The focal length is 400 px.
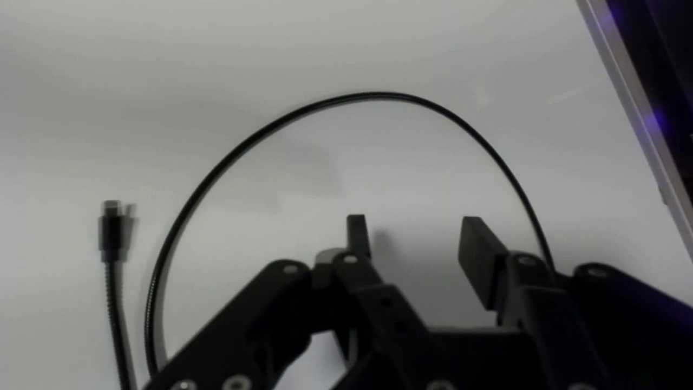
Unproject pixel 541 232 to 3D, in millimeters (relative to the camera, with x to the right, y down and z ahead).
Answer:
(122, 22, 252)

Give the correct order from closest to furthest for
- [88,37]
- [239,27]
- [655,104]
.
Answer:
[88,37]
[239,27]
[655,104]

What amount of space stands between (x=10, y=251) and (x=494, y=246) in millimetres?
190

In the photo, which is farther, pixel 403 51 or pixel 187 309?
pixel 403 51

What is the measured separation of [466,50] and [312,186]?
0.466 feet

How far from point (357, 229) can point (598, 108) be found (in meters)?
0.245

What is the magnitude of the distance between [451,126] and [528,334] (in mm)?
173

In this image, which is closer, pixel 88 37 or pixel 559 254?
pixel 88 37

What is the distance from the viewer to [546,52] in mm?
286

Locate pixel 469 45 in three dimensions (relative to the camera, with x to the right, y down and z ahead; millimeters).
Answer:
(79, -100, 262)

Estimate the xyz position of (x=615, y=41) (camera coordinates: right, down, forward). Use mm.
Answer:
(207, -121, 308)

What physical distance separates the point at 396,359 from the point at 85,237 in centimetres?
15.6

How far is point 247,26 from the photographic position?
0.694 feet

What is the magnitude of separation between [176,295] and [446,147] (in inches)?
6.60

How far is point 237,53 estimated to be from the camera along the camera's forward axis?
207mm

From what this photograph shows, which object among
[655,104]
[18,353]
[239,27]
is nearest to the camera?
[18,353]

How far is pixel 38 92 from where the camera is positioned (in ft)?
0.573

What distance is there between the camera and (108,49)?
18.7 cm

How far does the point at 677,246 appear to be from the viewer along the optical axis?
297 millimetres

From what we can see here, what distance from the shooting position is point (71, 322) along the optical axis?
0.164 m

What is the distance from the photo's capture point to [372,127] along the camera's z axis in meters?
0.226

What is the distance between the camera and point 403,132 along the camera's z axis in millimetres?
232

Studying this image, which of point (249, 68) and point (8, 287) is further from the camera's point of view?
point (249, 68)
